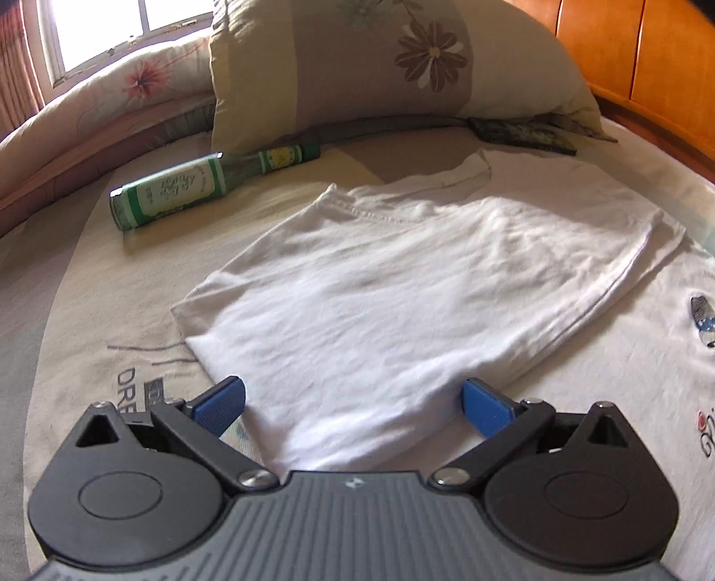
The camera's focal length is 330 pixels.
The spot at pixel (523, 323) appears at a camera distance of 17 cm.
Checking the spot at pixel (514, 344) against the spot at pixel (394, 124), the farther from the camera turns out to be the spot at pixel (394, 124).
The estimated distance from the spot at pixel (506, 451) to the spot at pixel (523, 323) is 12 cm.
The spot at pixel (170, 136) lies at roughly 50 cm from the camera.
